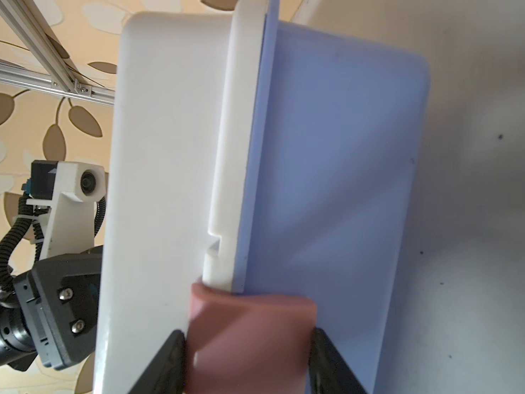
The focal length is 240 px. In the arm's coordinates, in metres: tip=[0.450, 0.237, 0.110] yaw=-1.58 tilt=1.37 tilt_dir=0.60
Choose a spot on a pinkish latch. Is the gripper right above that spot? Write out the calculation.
Pinkish latch: pixel (248, 353)
Where the gripper would land: (415, 339)
Offset right in the picture ~ 0.010 m (as if seen from straight overhead; perspective puts the point's pixel left of the landing spot)
Offset up in the picture ~ -0.003 m
Picture right, in the arm's axes = (cos(yaw), sin(yaw)) = (cos(-1.58), sin(-1.58)) = (-0.009, -1.000)
Picture up, in the arm's axes = (-sin(yaw), cos(yaw)) = (1.000, -0.009)
Move = offset right * picture right + offset up * picture up = 0.010 * (-0.009, -1.000) + (-0.003) * (1.000, -0.009) = (-0.003, -0.010) m
Goal = tip + move = (0.450, 0.237) + (-0.003, -0.010) = (0.447, 0.227) m
Distance to move = sqrt((-0.003)**2 + (-0.010)**2) = 0.010 m
Lined up (within 0.02 m)? 0.010 < 0.02, so yes
